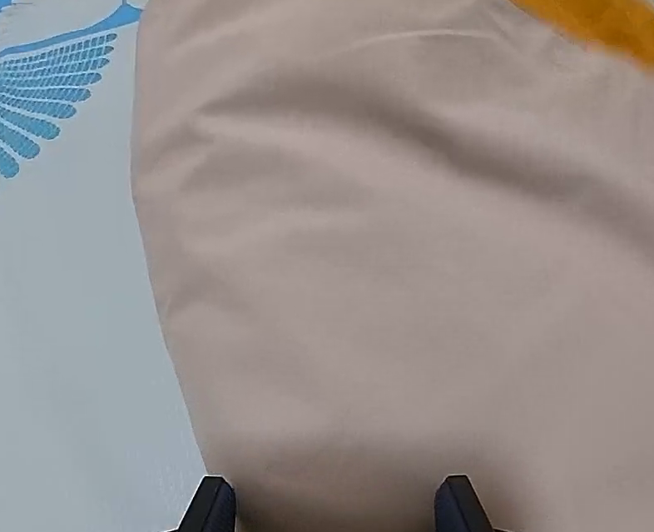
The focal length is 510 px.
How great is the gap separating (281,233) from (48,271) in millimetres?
117

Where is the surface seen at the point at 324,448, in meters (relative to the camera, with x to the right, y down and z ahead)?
(-0.001, 0.046, 0.123)

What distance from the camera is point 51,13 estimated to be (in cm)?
33.1

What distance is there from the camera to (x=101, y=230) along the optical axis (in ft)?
0.70

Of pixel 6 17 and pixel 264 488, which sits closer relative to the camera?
pixel 264 488

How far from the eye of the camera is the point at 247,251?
15.4cm

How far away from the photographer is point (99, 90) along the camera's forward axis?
0.866 ft

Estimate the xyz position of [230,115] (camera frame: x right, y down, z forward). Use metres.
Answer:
(-0.034, -0.055, 0.176)

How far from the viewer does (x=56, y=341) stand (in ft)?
0.60

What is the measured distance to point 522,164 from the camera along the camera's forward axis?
0.17 meters

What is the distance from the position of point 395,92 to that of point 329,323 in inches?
3.41

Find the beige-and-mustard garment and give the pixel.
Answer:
(438, 225)

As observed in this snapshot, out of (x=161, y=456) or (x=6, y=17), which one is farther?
(x=6, y=17)

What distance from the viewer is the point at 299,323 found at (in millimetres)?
140

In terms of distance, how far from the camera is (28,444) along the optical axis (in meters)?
0.16

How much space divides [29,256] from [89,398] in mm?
77

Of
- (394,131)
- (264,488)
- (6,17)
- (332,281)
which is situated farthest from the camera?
(6,17)

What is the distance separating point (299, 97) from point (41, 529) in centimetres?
18.2
